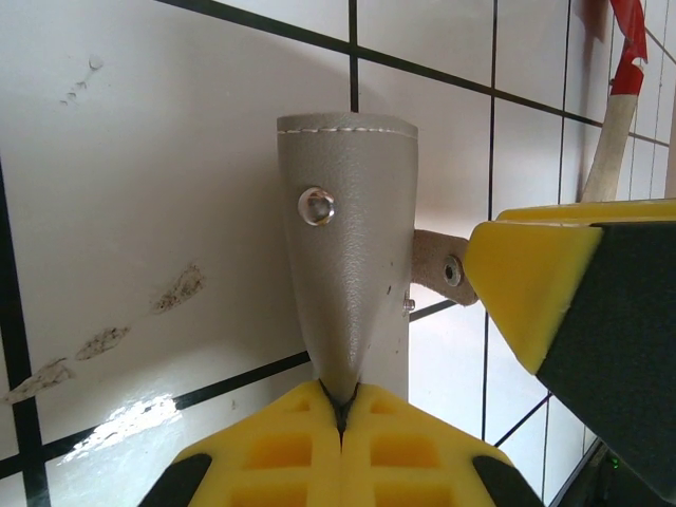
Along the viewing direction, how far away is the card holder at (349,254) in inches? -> Approximately 3.0 inches
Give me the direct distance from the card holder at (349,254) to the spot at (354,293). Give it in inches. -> Approximately 0.3 inches
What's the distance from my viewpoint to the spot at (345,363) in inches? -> Approximately 3.1 inches
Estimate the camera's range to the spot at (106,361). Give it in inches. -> Approximately 3.7 inches
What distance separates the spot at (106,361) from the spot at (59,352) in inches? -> Approximately 0.4 inches
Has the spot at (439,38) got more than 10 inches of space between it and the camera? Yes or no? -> No
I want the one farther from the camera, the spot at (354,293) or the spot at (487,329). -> The spot at (487,329)
